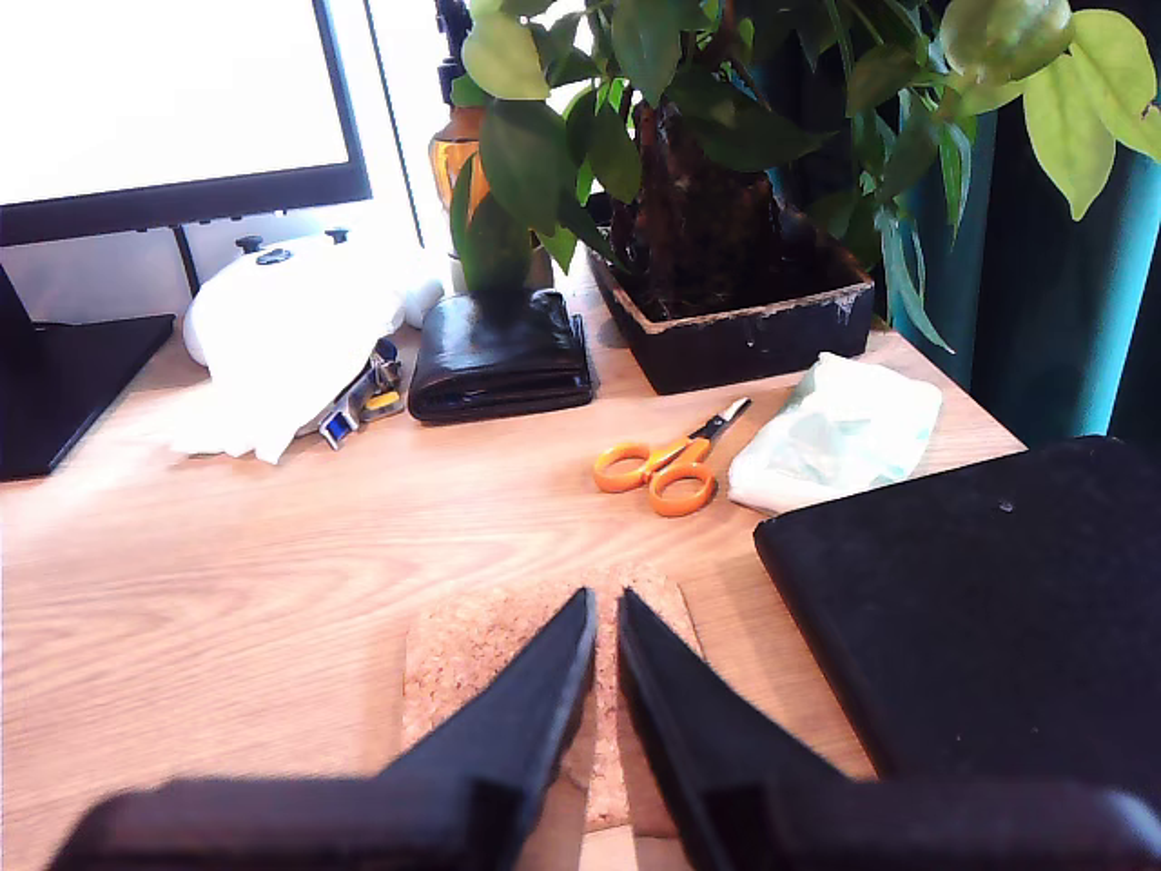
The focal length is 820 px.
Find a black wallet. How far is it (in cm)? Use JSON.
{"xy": [521, 362], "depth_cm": 42.3}
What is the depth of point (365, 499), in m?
0.378
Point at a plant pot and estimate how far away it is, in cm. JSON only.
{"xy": [699, 352], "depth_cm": 41.3}
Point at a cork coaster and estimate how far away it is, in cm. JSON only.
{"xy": [461, 643], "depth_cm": 28.9}
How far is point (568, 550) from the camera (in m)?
0.333
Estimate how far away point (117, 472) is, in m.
0.422
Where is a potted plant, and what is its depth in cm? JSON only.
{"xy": [722, 289], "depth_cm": 48.3}
